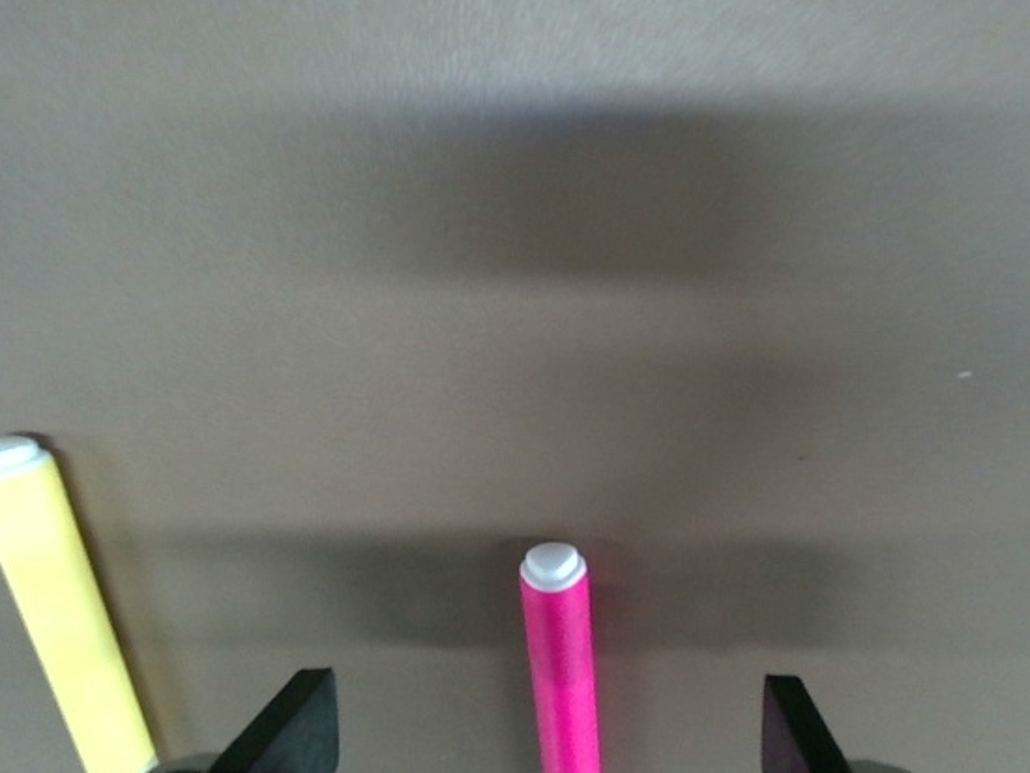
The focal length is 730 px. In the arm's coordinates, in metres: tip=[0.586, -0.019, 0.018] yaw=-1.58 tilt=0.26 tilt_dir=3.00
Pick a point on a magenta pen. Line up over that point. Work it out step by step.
Magenta pen: at (555, 592)
Spot straight below the gripper: (560, 649)
Offset right in the image ≈ 0.000 m
Offset up in the image ≈ 0.018 m
Image right, in the arm's axes = (cos(yaw), sin(yaw)) = (cos(-1.58), sin(-1.58)) = (-0.009, -1.000)
Image up, in the arm's axes = (-sin(yaw), cos(yaw)) = (1.000, -0.009)
Move = offset right × image right + offset up × image up = 0.000 × (-0.009, -1.000) + 0.018 × (1.000, -0.009) = (0.018, 0.000) m
Target = tip + move = (0.586, -0.019) + (0.018, 0.000) = (0.604, -0.019) m
Length of the move = √(0.018² + 0.000²) = 0.018 m
Lined up to begin with (within 0.02 m)? 0.018 < 0.02, so yes
